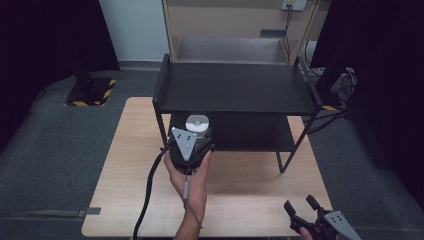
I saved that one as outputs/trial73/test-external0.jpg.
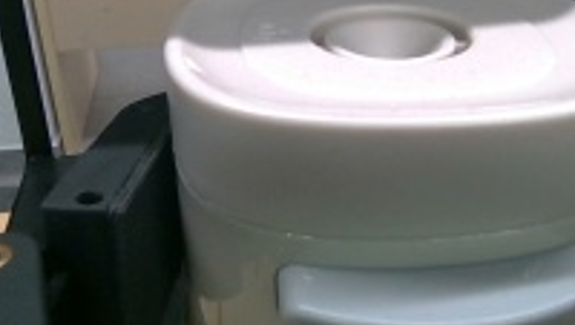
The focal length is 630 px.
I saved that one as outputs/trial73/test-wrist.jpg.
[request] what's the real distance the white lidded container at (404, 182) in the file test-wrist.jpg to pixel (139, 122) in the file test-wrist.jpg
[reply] 4.2cm
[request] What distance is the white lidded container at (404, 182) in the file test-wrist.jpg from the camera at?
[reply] 6.5cm
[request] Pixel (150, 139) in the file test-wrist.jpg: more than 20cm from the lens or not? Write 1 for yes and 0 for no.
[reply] 0
